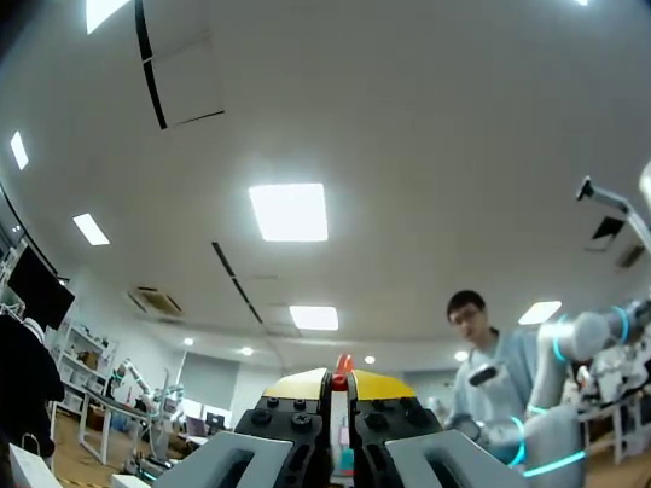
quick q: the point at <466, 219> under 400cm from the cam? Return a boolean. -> True
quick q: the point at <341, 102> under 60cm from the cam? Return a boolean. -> False
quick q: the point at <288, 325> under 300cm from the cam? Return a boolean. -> False
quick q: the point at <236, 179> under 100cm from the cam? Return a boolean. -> False
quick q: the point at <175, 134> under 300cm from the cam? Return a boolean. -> True
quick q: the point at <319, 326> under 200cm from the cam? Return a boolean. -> False
